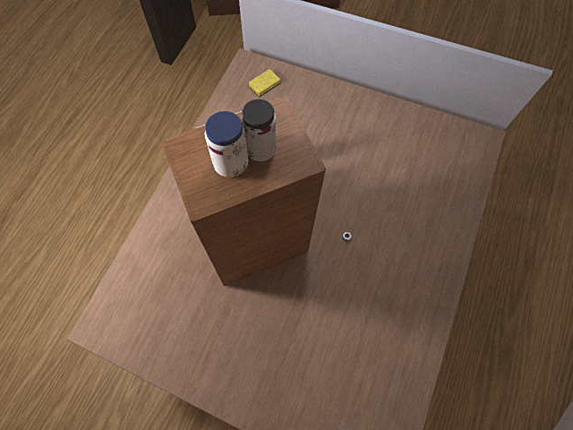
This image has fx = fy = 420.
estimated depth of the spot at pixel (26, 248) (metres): 2.11
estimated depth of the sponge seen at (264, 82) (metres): 1.68
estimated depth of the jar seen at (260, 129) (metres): 0.80
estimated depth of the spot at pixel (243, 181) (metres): 0.89
